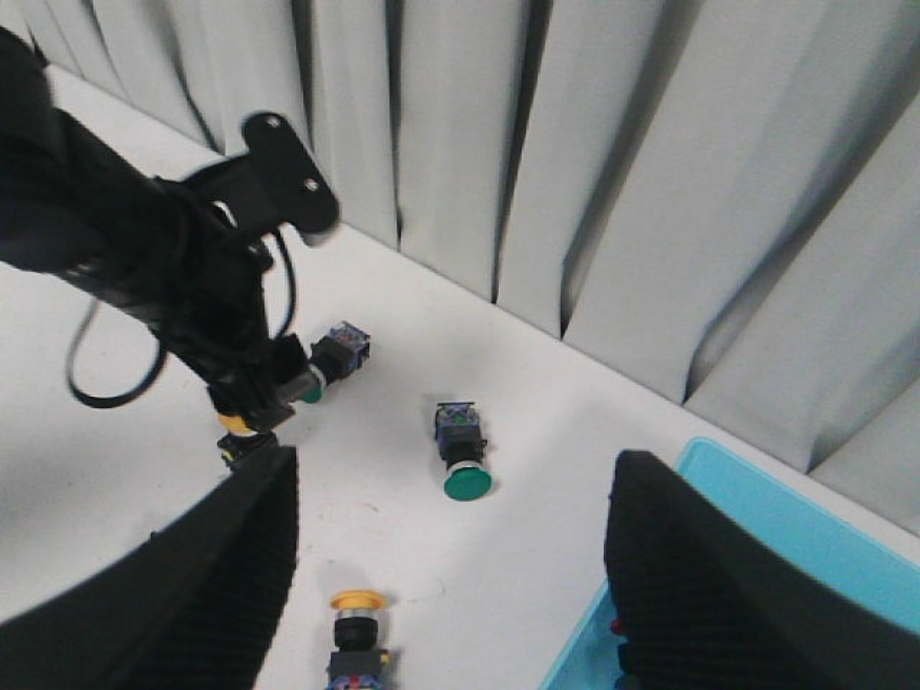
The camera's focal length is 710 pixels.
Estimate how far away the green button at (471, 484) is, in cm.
55.6
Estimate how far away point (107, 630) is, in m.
0.063
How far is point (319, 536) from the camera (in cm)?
53.5
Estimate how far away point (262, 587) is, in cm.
9.6
